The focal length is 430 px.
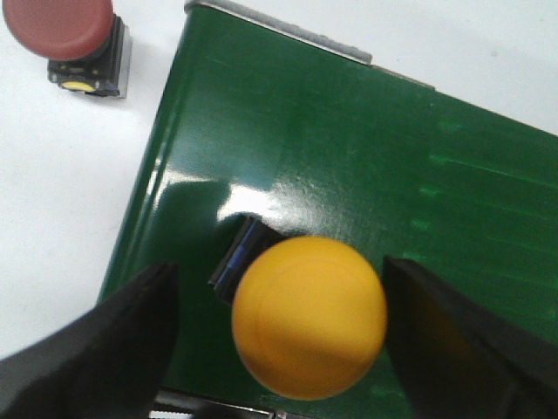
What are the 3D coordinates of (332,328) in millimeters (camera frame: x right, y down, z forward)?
(13, 34, 105)

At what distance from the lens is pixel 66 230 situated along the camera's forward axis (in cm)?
22.9

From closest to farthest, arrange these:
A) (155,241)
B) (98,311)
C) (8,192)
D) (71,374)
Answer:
(71,374)
(98,311)
(155,241)
(8,192)

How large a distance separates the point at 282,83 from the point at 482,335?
13.0cm

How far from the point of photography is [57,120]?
0.755 ft

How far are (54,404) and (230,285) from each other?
0.295 ft

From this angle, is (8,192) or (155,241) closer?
(155,241)

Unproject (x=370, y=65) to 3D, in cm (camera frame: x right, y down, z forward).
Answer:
(3.9, -5.4, 18.7)

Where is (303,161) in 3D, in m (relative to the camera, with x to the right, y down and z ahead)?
(0.010, -0.012, 0.181)

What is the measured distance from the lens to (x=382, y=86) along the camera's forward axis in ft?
0.62

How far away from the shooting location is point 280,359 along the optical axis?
0.10m

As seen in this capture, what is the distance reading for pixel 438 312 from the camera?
9.1cm

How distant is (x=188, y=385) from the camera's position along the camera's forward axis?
0.17 m

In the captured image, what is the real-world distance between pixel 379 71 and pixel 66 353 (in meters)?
0.16

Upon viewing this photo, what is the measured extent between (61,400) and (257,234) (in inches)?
3.78

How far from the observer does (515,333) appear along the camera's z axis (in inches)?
3.07

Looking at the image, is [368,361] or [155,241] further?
[155,241]

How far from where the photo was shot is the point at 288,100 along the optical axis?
0.591ft

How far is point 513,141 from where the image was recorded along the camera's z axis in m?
0.20

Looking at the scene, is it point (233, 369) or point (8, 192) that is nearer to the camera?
point (233, 369)

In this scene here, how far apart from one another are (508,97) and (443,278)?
15.2 cm

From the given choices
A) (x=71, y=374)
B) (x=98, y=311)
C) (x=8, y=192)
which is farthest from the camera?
(x=8, y=192)
